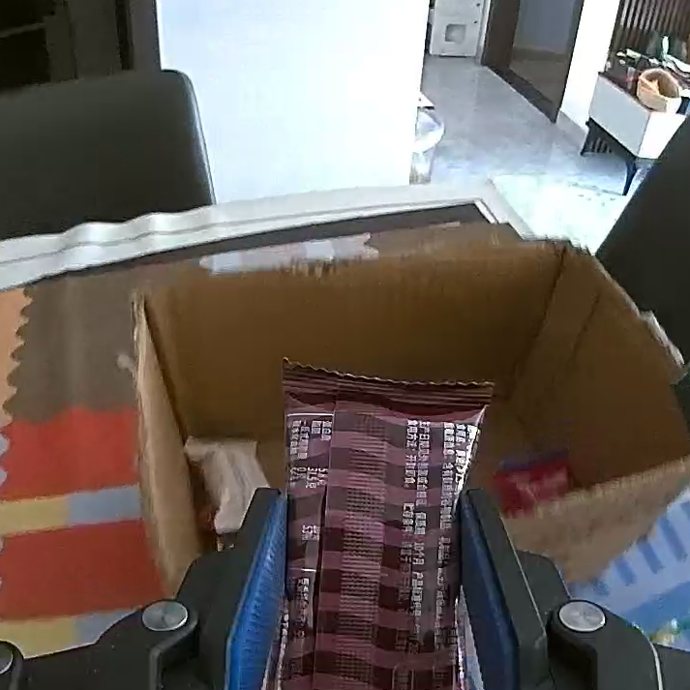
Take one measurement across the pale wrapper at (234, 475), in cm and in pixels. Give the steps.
Real size ≈ 3.4 cm
Opposite edges: (206, 487), (261, 466)
Size in the image = √((261 − 206)² + (487 − 466)²) = 59 px
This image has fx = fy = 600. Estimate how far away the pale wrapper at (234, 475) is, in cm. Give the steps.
Depth = focal length × real size / size in the image = 600 × 3.4 / 59 = 34.6 cm
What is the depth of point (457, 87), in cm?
293.1
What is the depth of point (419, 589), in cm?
11.0
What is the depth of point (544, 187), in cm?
220.7
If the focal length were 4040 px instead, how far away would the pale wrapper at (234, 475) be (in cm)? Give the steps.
Depth = focal length × real size / size in the image = 4040 × 3.4 / 59 = 232.8 cm
